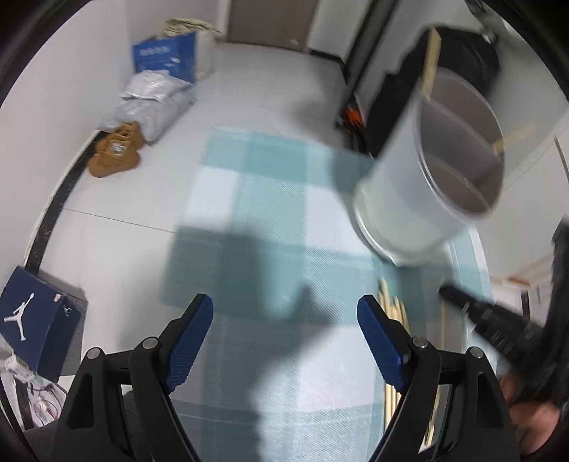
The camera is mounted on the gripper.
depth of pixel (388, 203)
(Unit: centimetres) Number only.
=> 17.1
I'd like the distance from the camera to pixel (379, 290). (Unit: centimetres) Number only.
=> 19.7
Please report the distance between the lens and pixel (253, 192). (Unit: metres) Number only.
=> 0.214
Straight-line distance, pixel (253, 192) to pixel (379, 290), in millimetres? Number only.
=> 158
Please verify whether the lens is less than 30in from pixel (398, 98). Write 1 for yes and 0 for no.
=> 1
